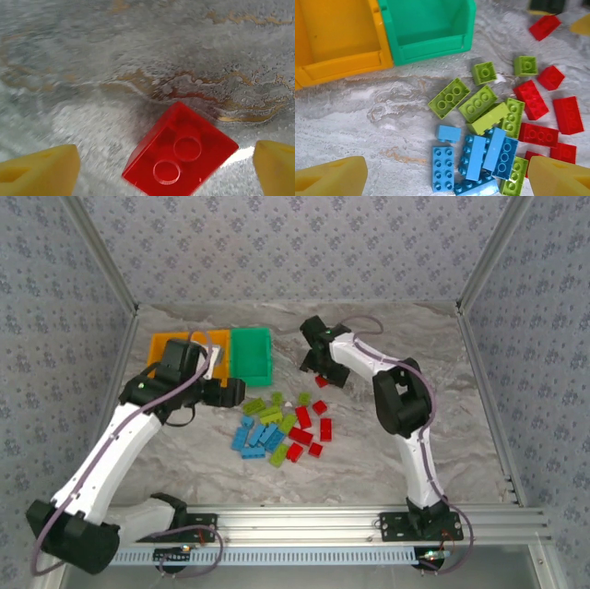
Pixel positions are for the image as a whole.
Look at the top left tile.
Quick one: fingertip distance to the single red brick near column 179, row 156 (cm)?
0.7 cm

